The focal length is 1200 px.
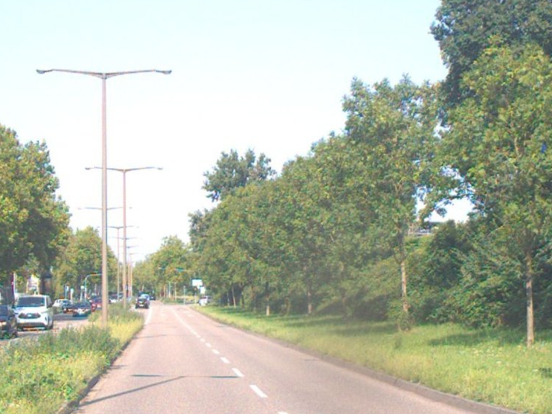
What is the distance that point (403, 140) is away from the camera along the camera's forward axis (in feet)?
145

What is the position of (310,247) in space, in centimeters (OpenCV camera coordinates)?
(174, 193, 5989)

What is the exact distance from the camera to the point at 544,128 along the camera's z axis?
28.6 m

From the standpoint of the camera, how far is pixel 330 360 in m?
34.5

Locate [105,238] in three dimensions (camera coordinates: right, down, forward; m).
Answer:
(-6.67, 1.19, 46.80)

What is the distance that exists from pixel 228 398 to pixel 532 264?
1883 cm

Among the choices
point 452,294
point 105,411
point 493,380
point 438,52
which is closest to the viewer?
point 105,411

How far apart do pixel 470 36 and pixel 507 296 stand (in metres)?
12.7

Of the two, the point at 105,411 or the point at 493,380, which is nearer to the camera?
the point at 105,411

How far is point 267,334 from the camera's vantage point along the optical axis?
56.2 metres

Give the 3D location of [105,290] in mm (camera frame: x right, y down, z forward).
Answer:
(-6675, 3129, 46657)

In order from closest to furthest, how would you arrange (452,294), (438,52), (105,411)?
1. (105,411)
2. (438,52)
3. (452,294)

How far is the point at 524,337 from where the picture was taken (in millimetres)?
34615

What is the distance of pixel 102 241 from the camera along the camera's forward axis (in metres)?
46.6

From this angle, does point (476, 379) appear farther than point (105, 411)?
Yes

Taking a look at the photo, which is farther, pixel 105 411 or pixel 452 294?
pixel 452 294

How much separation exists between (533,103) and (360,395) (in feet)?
34.5

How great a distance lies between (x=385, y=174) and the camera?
1842 inches

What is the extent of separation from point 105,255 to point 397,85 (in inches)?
504

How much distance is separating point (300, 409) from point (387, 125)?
82.2 feet

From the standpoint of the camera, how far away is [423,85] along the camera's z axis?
45801 millimetres

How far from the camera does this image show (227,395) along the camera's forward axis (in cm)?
2197

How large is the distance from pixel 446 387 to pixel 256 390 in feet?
13.1
